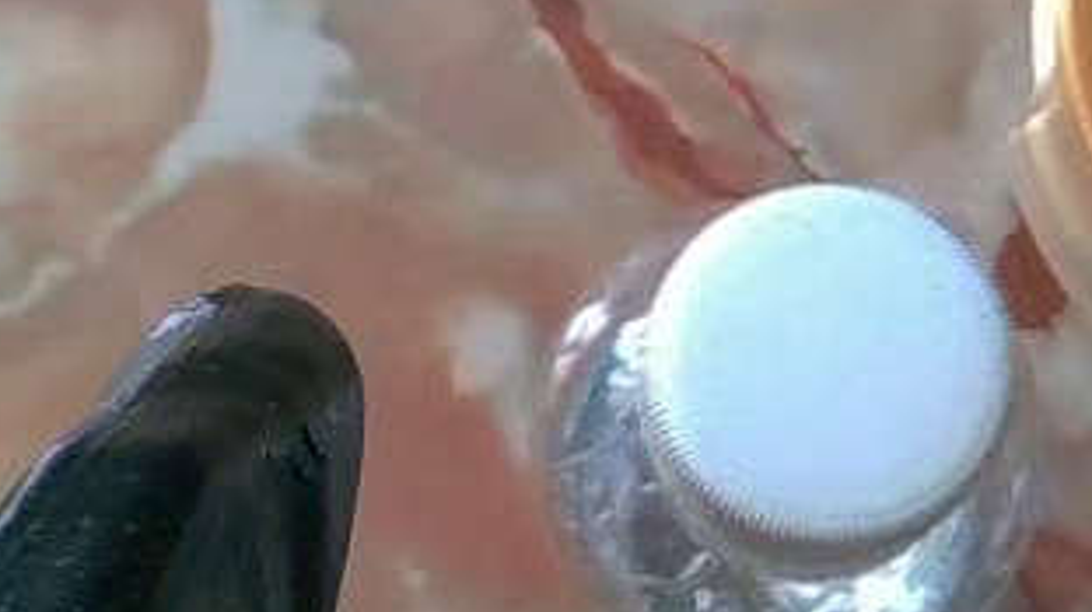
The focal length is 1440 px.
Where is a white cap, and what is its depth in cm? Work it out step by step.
Position in the image: (827, 340)
Edge pixels: (645, 367), (1009, 367)
Size in pixels = 1009 − 645 = 364 px
True size ≈ 2.7 cm
Depth = focal length × true size / size in pixels = 1440 × 2.7 / 364 = 10.7 cm
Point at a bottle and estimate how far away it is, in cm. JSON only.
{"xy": [782, 414], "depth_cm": 10.4}
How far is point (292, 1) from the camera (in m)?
0.264
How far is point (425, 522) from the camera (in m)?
0.237
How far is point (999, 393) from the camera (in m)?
0.105
